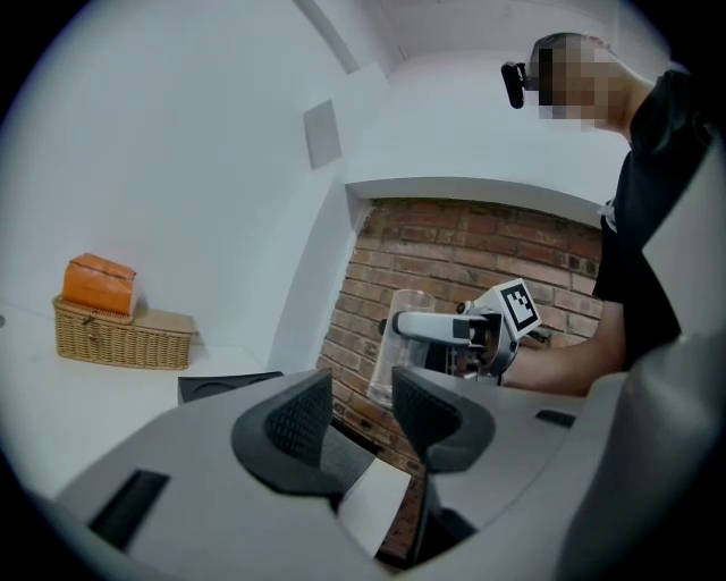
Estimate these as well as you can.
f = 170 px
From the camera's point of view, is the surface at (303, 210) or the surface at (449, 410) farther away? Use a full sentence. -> Of the surface at (449, 410) and the surface at (303, 210), the one sitting further away is the surface at (303, 210).
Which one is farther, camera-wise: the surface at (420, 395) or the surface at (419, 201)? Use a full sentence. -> Seen from the camera, of the surface at (420, 395) and the surface at (419, 201) the further one is the surface at (419, 201).
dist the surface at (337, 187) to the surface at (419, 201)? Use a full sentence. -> As the crow flies, the surface at (337, 187) to the surface at (419, 201) is 11.2 inches.
